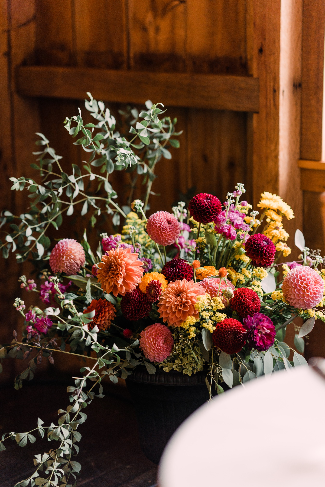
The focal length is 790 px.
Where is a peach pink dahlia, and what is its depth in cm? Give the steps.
Position in the image: (179, 301)
Opposite edges: (164, 321), (194, 282)
Size in the image = sqrt((194 - 164)^2 + (321 - 282)^2) = 49 px
Real size: about 11.8 cm
Depth = focal length * real size / size in the image = 790 * 11.8 / 49 = 190.2 cm
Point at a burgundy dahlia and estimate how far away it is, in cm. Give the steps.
Position in the image: (259, 331)
Opposite edges: (254, 314), (265, 351)
Size in the image = sqrt((265 - 254)^2 + (351 - 314)^2) = 39 px
Real size: about 8.9 cm
Depth = focal length * real size / size in the image = 790 * 8.9 / 39 = 180.3 cm
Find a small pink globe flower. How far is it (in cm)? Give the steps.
Position in the image: (156, 342)
Opposite edges: (156, 323), (156, 361)
Size in the image = 361 - 323 = 38 px
Real size: about 9.4 cm
Depth = focal length * real size / size in the image = 790 * 9.4 / 38 = 195.4 cm
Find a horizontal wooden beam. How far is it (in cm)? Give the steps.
Position in the image: (140, 87)
Opposite edges: (15, 79), (257, 95)
Size in the image = sqrt((257 - 15)^2 + (95 - 79)^2) = 243 px
Real size: about 77.4 cm
Depth = focal length * real size / size in the image = 790 * 77.4 / 243 = 251.6 cm
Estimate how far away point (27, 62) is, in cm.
300.4
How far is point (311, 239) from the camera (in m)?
2.306
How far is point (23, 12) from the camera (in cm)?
295.4
